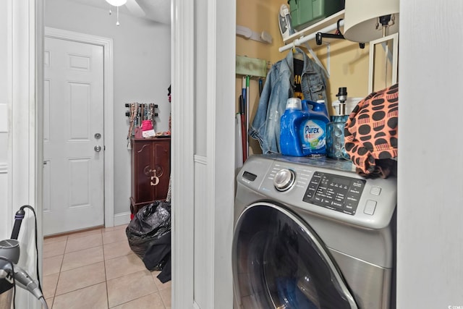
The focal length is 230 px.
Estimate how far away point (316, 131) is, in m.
1.012
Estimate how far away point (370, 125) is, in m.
0.565
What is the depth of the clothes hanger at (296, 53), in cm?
127.8
